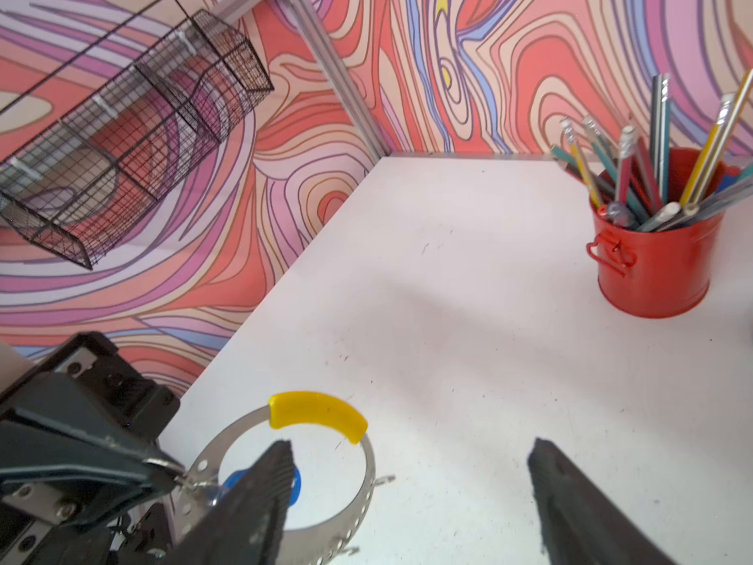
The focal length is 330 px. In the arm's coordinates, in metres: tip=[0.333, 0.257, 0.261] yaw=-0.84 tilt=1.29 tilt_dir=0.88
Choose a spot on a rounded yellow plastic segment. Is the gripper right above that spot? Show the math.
Rounded yellow plastic segment: at (298, 406)
Spot straight below the gripper: (544, 557)
Error right in the picture ≈ -0.087 m
Error up in the picture ≈ 0.048 m
Picture right, in the arm's axes = (cos(yaw), sin(yaw)) = (cos(-0.84), sin(-0.84)) = (0.667, -0.745)
Picture up, in the arm's axes = (-sin(yaw), cos(yaw)) = (0.745, 0.667)
Move = error right × picture right + error up × picture up = -0.087 × (0.667, -0.745) + 0.048 × (0.745, 0.667) = (-0.022, 0.097) m
New position = tip + move = (0.333, 0.257) + (-0.022, 0.097) = (0.311, 0.354) m
Length of the move = √((-0.022)² + 0.097²) = 0.099 m
Lined up (within 0.02 m)? 0.099 ≥ 0.02, so no
